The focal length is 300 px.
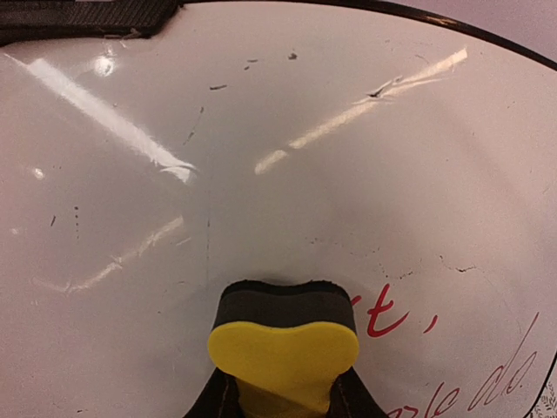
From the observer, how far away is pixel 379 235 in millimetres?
104

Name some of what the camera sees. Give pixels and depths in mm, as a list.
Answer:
- yellow-backed eraser (283, 335): 67 mm

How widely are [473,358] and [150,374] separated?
6.40 inches

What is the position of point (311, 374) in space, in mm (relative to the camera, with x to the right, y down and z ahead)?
(8, 44, 70)

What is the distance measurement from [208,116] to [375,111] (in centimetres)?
5.7

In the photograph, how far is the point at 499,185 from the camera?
112 millimetres

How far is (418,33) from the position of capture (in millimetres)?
95

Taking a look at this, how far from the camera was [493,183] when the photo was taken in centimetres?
11.1

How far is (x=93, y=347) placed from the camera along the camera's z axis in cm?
9.0

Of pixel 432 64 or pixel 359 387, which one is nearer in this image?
pixel 359 387

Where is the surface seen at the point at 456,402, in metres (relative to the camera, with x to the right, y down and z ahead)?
(0.107, 0.118, 0.131)

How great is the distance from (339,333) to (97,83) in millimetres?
105

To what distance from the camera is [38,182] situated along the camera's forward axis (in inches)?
3.16

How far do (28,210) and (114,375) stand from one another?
0.072 meters

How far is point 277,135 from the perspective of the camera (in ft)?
0.303

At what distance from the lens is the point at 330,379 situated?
0.071m
